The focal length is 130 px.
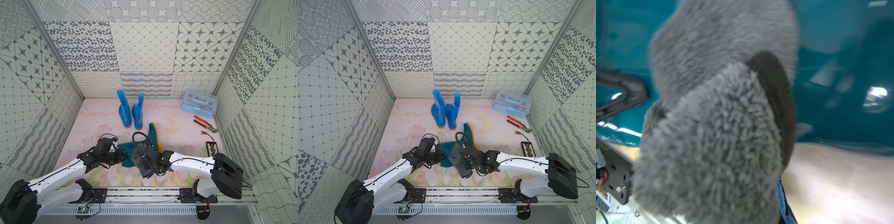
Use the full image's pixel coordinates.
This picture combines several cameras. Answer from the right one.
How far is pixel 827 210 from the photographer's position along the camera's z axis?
0.447ft

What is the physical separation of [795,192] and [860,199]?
61 mm

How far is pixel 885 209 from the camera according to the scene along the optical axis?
4.66 inches

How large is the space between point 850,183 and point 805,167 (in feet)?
0.140

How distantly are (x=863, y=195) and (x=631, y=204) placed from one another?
34.8 centimetres

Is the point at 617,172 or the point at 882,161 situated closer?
the point at 882,161

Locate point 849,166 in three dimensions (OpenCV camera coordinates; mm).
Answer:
(104, 51, 126)

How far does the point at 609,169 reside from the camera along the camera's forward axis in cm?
25.9

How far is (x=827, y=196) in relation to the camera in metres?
0.136

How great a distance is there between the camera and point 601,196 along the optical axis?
26.1cm

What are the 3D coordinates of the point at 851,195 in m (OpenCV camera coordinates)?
(0.107, 0.078, 0.128)

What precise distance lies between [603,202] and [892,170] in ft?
1.440

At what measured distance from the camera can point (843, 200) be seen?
131 mm

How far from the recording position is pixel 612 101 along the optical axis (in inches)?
4.37

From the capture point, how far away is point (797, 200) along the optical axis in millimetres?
147

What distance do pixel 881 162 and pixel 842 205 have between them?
0.055 meters

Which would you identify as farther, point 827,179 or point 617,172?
point 617,172

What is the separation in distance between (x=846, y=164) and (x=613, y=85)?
0.209 meters

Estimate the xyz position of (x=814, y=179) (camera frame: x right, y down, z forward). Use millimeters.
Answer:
(75, 67, 139)

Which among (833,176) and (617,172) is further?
(617,172)

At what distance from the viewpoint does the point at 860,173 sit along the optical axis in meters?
0.124
